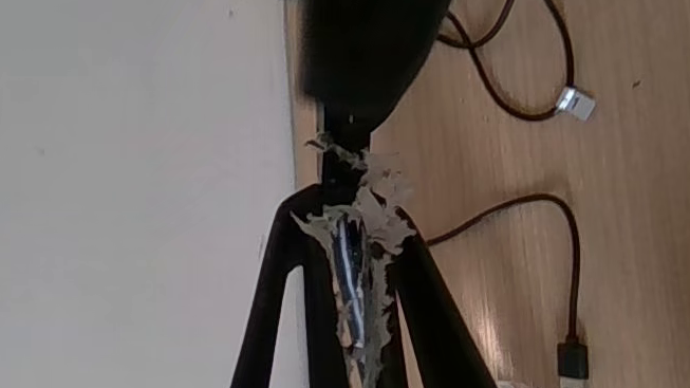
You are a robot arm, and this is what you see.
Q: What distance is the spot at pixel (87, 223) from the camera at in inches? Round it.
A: 15
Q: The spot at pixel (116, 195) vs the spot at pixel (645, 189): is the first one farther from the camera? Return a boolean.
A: true
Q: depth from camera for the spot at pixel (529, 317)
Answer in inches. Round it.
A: 15
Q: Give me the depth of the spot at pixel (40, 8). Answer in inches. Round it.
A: 16
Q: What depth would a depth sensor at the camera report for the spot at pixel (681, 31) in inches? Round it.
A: 13
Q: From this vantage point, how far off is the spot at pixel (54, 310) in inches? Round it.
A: 15
